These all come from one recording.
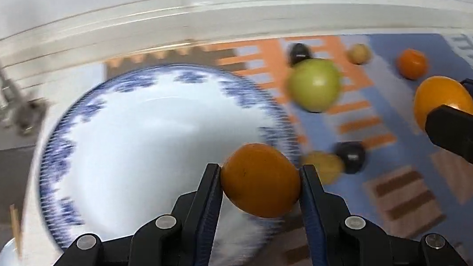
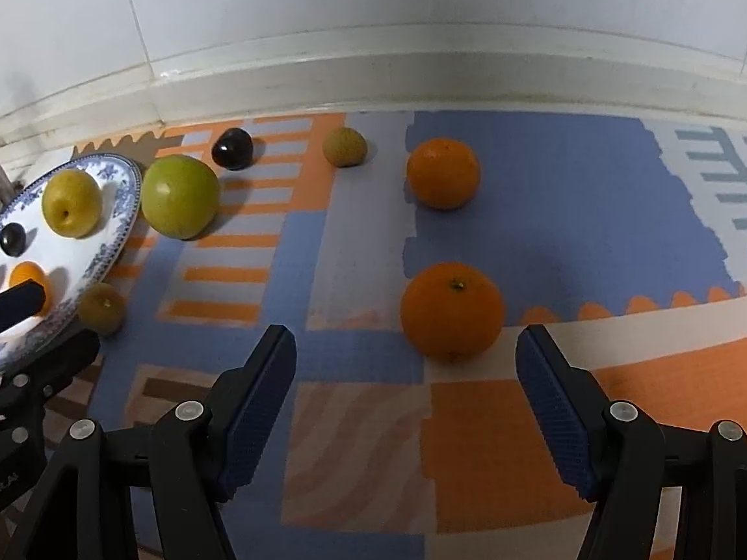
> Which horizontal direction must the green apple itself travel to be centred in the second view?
Right.
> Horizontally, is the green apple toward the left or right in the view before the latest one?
Right.
